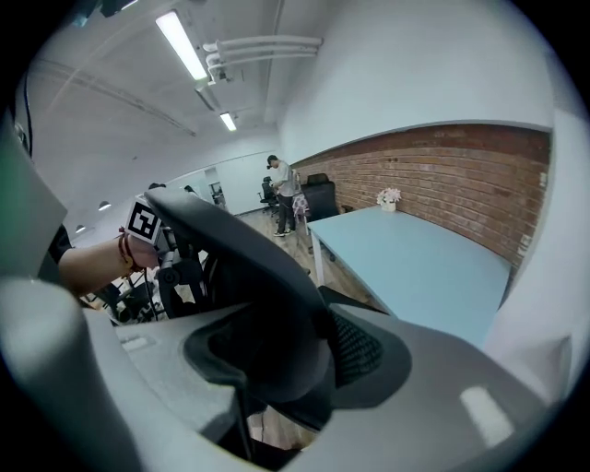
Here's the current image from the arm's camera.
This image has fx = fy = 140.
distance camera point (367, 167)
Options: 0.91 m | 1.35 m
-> 1.35 m
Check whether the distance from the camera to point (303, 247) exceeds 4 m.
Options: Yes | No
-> No
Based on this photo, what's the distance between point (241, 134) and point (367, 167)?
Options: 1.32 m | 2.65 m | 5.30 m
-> 5.30 m
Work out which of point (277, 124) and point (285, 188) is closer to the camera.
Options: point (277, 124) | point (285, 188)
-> point (285, 188)
